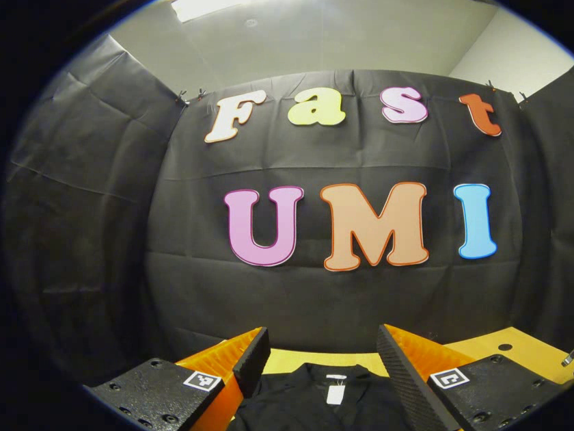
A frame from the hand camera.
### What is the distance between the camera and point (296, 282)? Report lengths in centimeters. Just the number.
65.3

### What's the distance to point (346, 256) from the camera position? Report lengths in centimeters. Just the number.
61.7

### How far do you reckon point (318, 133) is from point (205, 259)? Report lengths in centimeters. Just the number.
66.7

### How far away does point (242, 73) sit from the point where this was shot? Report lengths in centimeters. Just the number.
174.5

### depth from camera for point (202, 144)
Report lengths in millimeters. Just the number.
907

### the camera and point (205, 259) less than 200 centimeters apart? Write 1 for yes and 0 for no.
1

